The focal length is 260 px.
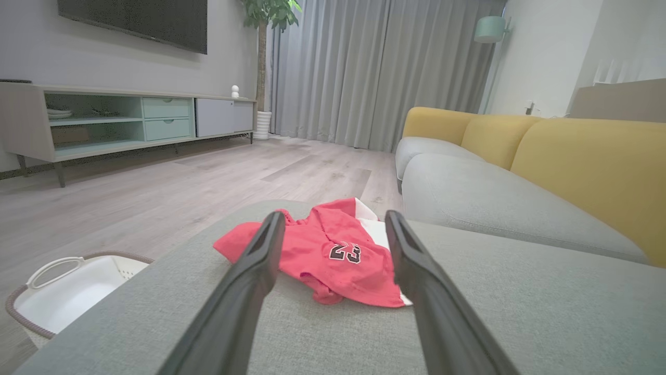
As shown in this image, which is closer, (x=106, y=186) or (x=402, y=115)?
(x=106, y=186)

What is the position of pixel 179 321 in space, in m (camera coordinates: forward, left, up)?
(0.232, 0.142, -0.114)

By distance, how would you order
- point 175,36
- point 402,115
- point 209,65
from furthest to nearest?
point 402,115 > point 209,65 > point 175,36

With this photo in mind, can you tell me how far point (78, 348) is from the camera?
0.671 feet

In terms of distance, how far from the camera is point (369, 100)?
11.731ft

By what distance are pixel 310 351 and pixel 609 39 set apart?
231.2 centimetres

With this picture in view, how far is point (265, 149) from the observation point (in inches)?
109.80

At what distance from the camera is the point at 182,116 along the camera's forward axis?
194.7cm

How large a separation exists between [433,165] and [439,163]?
7.5 cm

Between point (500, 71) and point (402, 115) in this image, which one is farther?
point (402, 115)

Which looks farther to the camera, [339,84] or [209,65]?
[339,84]

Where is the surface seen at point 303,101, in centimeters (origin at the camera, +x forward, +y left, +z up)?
(379.5, 44.2, 146.3)

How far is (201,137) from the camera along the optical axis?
7.069 feet

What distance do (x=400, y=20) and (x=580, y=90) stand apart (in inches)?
96.56

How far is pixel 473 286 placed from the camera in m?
0.306

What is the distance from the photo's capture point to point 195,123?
2079mm

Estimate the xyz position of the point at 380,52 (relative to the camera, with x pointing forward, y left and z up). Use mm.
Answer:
(3366, -635, 1957)

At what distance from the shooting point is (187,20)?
207.6 cm

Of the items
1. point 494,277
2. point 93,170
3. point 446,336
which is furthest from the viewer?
point 93,170

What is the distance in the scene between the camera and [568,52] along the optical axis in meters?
1.620

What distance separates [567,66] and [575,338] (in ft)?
7.082

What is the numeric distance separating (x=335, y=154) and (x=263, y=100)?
119.9 centimetres

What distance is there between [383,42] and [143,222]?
3.458m
